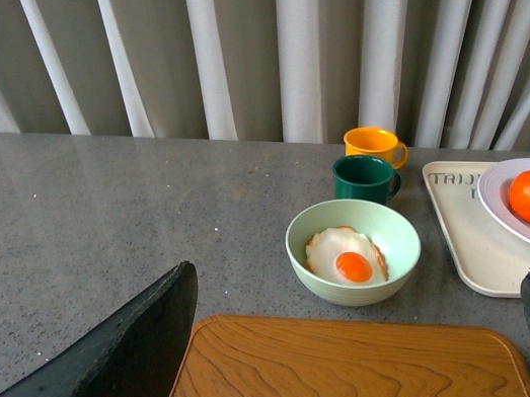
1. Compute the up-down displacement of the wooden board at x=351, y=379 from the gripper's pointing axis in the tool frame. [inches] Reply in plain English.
The gripper's vertical error to the wooden board at x=351, y=379, expressed in its own frame, is 8.6 in down.
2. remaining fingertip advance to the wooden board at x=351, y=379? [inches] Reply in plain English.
Projected onto the approach axis, the distance from the fingertips to the wooden board at x=351, y=379 comes to 4.9 in.
